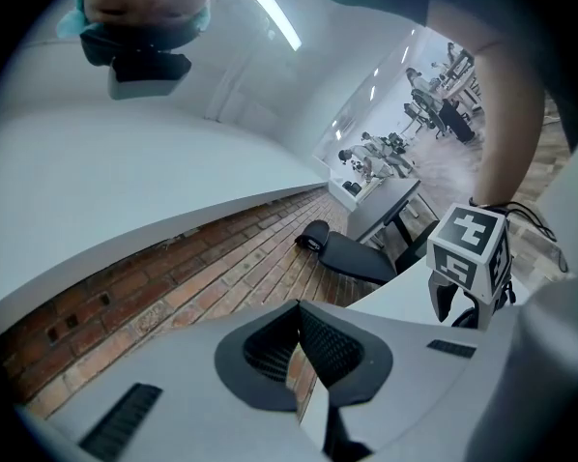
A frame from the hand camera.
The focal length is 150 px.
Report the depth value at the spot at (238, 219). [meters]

0.734 meters.

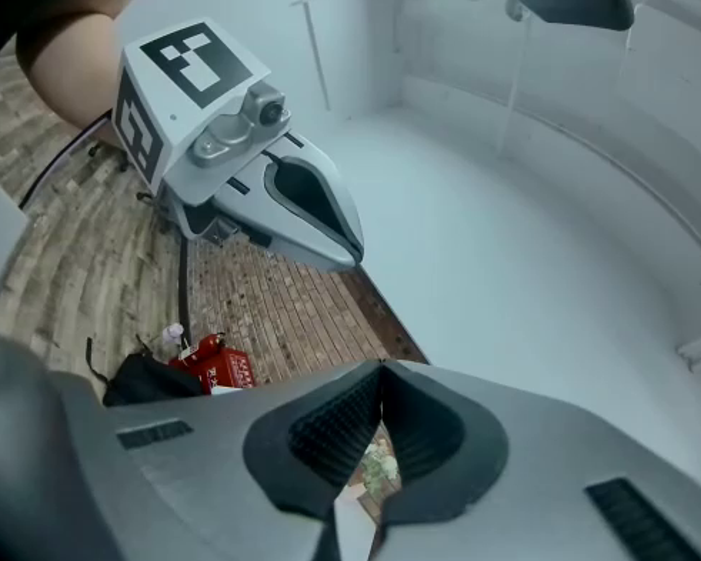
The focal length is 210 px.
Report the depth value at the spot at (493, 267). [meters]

1.063 meters.

